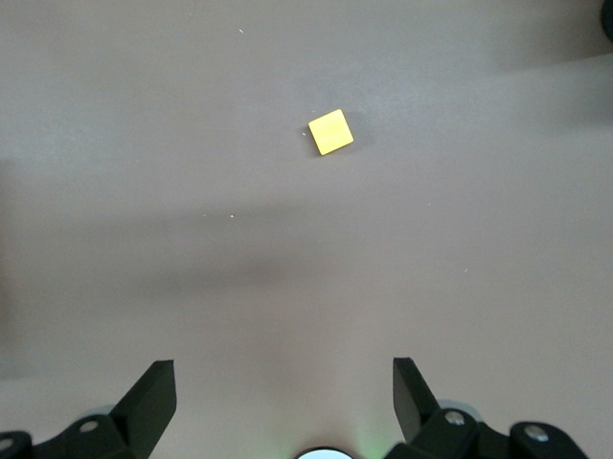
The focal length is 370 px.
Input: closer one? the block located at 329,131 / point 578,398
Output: block located at 329,131
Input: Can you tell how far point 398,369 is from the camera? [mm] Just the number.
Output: 144
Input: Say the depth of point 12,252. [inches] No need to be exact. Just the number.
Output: 24
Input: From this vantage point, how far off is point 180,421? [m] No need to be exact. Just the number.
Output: 0.68
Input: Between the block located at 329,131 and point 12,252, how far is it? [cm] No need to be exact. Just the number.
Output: 57
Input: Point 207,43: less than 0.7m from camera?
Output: yes
